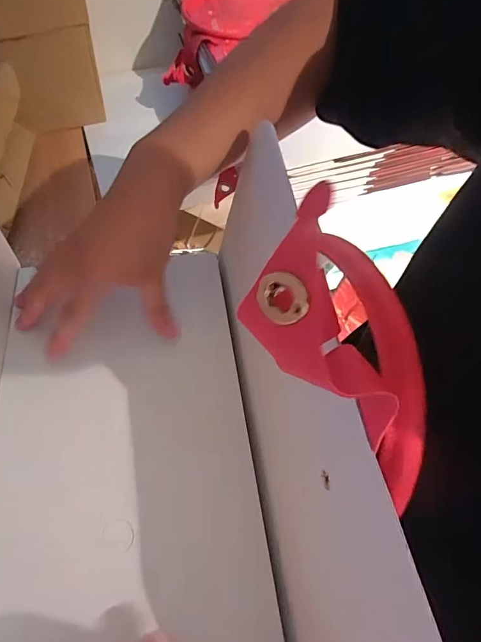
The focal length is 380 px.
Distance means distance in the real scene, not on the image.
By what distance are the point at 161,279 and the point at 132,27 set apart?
0.907 m

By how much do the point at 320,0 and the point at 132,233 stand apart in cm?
22.0

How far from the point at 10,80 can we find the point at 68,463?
686 mm

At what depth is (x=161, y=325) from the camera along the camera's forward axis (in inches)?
11.87

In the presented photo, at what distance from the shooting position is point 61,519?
0.823 ft

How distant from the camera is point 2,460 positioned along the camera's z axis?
0.842 feet

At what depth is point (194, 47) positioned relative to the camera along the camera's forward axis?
702mm

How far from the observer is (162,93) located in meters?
0.884

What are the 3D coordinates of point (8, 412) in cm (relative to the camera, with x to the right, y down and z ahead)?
(-18.2, 7.2, 26.9)

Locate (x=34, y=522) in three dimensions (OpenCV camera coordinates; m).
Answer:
(-0.146, 0.142, 0.244)

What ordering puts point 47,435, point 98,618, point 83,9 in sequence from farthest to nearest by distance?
point 83,9 → point 47,435 → point 98,618

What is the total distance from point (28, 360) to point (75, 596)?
16.7cm

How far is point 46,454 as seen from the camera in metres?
0.270

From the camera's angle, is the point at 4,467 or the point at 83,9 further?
the point at 83,9

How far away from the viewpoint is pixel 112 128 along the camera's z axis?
812 mm

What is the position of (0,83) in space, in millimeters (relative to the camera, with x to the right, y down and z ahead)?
(-424, -413, 611)

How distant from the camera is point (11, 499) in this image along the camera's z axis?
0.248 meters

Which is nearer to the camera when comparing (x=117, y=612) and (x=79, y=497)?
(x=117, y=612)

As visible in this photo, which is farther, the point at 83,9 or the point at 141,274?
the point at 83,9

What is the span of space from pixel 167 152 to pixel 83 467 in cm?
23.6

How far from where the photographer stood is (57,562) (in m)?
0.233

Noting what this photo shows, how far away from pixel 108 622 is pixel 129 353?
17.3 centimetres

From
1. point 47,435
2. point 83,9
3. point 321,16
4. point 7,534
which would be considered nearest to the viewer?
point 7,534
